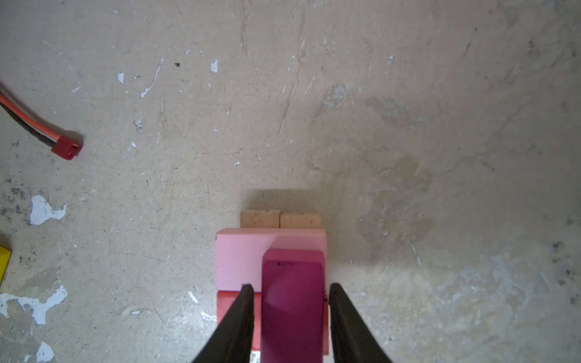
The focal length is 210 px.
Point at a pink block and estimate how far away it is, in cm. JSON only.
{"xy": [293, 269], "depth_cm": 9.2}
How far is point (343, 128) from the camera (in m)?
0.136
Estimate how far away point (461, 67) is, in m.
0.131
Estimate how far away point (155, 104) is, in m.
0.148
